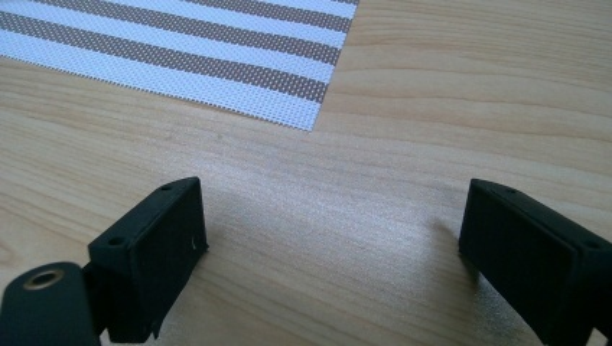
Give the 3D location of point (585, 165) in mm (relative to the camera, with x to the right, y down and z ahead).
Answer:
(104, -3, 116)

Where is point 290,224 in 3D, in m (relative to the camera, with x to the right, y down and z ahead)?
(-0.005, 0.017, 0.105)

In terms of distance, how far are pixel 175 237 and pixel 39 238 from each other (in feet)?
0.215

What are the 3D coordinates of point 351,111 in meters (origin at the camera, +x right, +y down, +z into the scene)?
(0.019, -0.025, 0.127)

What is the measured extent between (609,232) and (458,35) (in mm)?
102

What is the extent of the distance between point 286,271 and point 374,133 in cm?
6.2

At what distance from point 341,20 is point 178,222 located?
0.419 ft

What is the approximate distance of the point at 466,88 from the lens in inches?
5.26

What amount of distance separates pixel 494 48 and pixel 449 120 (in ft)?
0.172

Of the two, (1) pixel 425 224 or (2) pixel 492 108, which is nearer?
(1) pixel 425 224

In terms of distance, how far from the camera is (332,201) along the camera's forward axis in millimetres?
108

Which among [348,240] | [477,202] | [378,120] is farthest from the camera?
[378,120]

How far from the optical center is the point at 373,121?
0.125 m

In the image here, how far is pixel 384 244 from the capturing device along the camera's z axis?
101 millimetres

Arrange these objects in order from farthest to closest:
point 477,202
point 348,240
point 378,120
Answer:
point 378,120, point 348,240, point 477,202

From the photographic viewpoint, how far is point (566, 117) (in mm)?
127

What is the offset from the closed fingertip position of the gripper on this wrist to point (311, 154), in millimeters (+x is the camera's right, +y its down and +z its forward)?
(-7, -13, 5)

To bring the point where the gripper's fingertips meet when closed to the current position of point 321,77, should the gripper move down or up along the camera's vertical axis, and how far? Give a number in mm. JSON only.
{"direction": "up", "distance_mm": 48}

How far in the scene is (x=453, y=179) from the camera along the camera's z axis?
0.370 feet

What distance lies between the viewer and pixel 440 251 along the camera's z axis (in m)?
0.100

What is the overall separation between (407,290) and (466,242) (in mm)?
24

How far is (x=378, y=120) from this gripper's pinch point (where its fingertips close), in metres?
0.036

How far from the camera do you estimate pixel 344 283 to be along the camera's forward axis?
0.096 meters

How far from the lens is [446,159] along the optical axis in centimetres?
11.7

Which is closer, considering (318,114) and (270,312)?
(270,312)

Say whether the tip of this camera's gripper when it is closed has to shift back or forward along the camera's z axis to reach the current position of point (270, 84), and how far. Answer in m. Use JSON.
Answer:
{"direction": "forward", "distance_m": 0.021}

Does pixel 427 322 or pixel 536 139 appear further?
pixel 536 139
